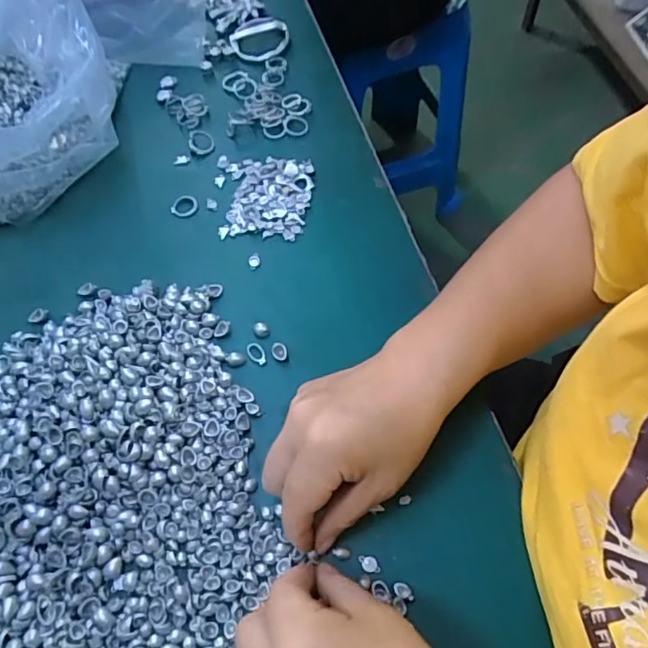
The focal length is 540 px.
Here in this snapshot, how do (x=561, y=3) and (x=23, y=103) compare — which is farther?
(x=561, y=3)

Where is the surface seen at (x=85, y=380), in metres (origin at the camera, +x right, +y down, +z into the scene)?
(-0.159, 0.037, 0.352)

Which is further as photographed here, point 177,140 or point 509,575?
point 177,140

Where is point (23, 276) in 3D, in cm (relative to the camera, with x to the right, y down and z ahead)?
(-24.4, -3.9, 42.8)

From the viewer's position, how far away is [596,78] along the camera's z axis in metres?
1.40

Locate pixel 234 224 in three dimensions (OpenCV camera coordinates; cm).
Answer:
(-7.4, -8.0, 44.0)

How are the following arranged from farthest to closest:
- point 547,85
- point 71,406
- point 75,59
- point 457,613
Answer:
point 547,85
point 75,59
point 71,406
point 457,613

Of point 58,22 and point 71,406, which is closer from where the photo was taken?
point 71,406

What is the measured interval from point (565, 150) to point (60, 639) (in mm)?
1443

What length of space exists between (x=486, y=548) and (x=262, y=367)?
7.05 inches

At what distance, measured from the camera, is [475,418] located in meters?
0.35

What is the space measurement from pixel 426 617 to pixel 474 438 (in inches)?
4.30

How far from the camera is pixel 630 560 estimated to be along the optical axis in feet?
0.70

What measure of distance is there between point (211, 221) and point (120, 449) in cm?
20.4

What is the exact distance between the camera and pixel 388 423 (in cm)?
27.8

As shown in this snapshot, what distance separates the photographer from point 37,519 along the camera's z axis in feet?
1.00

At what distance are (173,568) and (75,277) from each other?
9.63 inches

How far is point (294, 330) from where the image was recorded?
1.264ft

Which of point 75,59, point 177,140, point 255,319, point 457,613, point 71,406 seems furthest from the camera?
point 177,140

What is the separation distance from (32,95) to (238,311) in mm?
266

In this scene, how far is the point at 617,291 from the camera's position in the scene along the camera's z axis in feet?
1.04

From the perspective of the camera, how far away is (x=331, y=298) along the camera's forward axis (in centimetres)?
40.2

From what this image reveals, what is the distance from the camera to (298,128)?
49.5 cm
